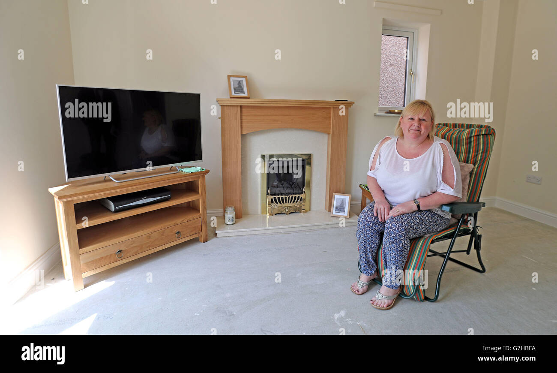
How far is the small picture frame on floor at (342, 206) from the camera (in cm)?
320.7
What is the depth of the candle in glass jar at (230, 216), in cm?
289.5
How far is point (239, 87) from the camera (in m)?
2.926
